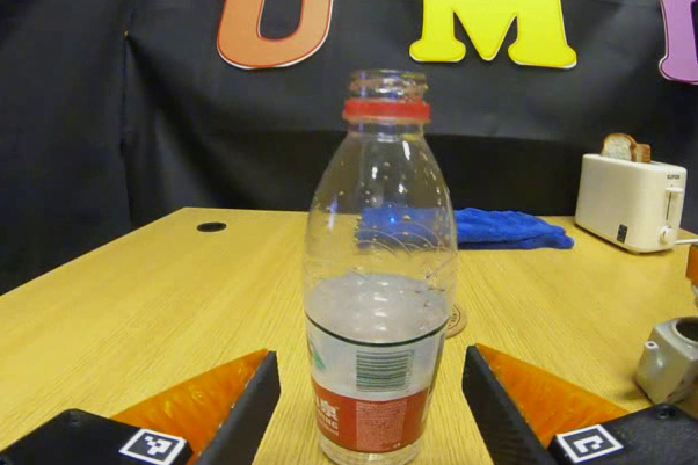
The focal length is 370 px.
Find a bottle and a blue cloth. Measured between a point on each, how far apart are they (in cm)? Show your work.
Bottle: at (380, 223), depth ≈ 11.3 cm
Blue cloth: at (488, 229), depth ≈ 53.0 cm
Difference in the image plane ≈ 16.9 cm
Depth difference = 53.0 − 11.3 = 41.7 cm
Straight-line distance = √(difference in the image plane² + depth difference²) = √(16.9² + 41.7²) = 45.0 cm
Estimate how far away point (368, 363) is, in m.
0.120
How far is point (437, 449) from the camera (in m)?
0.168
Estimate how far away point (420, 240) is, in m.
0.115
